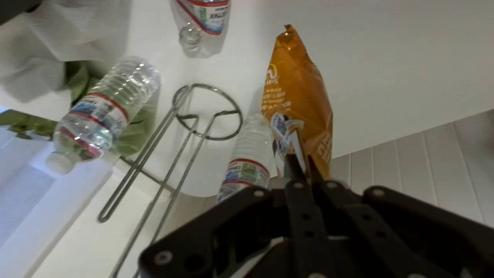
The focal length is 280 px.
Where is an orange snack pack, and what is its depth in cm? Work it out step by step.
Position in the image: (295, 110)
Edge pixels: (263, 114), (327, 96)
Span in the image = √((327 - 263)² + (114 - 96)²) = 66 px
True span ≈ 4.0 cm
Distance = focal length · true span / span in the image = 280 · 4.0 / 66 = 17.0 cm
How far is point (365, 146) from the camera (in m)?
0.455
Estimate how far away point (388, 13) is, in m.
0.301
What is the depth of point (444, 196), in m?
0.660
